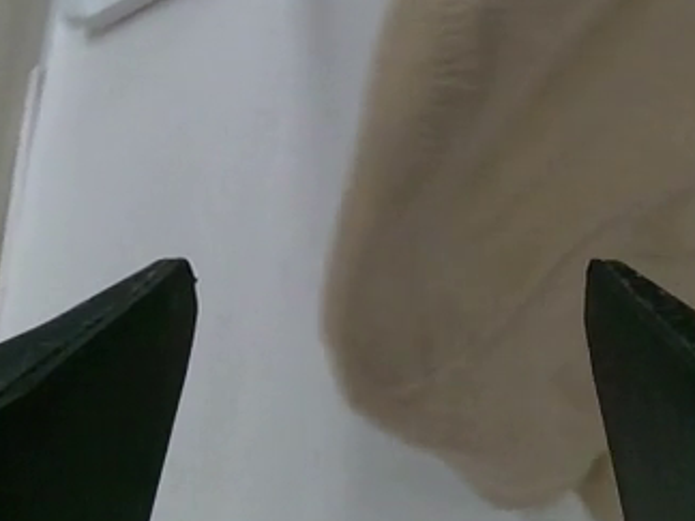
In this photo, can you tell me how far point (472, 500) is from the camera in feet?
1.378

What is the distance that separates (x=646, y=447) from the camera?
11.3 cm

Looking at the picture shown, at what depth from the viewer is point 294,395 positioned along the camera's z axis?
0.480 meters

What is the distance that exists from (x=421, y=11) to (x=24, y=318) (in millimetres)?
507

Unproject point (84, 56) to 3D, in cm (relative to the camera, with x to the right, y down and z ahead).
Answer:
(-18.7, -14.6, 60.5)

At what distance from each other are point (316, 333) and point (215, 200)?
0.112 meters

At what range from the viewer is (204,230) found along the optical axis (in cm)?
52.8

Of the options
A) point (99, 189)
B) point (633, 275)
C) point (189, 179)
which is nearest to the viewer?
point (633, 275)

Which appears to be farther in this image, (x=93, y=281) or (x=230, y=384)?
(x=93, y=281)

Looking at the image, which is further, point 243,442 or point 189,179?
point 189,179

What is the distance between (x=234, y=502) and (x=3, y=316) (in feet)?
0.768

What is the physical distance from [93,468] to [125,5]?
518 millimetres

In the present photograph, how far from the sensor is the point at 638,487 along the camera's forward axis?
4.64 inches

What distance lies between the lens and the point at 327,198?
1.593 feet

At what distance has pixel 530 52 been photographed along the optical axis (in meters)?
0.165

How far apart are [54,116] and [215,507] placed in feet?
0.987

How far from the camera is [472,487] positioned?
1.366ft

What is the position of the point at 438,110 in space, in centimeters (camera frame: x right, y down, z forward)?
(1.8, -2.9, 16.2)

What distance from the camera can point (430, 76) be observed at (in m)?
0.158

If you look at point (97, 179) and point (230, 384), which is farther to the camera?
point (97, 179)

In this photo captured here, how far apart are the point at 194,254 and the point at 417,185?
371 mm

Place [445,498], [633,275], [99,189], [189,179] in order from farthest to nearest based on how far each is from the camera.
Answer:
[99,189]
[189,179]
[445,498]
[633,275]

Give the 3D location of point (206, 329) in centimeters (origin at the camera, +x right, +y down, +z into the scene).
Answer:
(-8.3, 4.0, 51.7)
